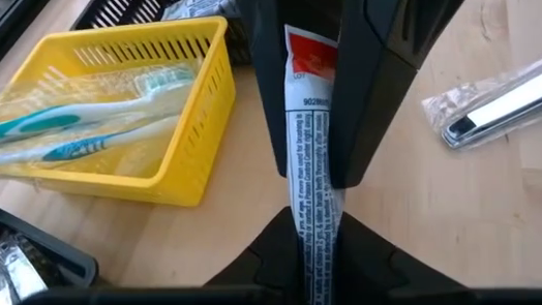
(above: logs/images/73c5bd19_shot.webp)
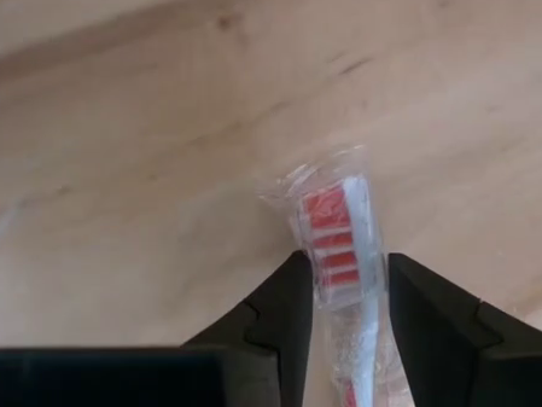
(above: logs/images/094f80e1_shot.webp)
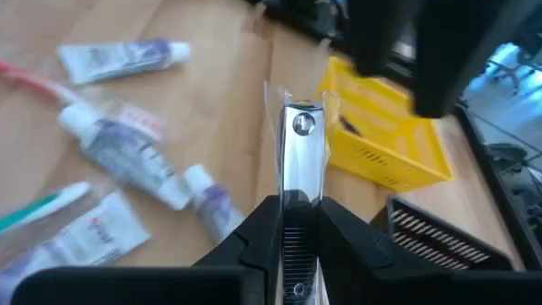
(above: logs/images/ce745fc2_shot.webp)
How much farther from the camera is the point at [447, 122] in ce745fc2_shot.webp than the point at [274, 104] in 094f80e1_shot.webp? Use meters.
0.431 m
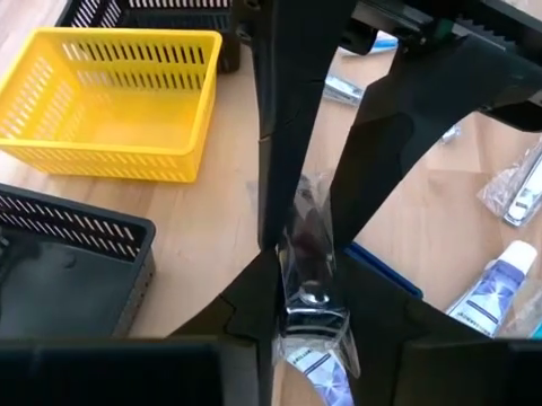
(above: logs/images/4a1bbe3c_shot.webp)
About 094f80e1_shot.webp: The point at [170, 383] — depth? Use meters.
approximately 0.036 m
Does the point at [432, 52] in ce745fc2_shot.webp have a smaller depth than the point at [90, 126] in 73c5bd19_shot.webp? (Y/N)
Y
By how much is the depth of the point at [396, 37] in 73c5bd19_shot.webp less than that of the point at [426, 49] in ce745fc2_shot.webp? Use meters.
0.038 m
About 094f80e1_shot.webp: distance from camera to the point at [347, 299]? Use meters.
approximately 0.112 m
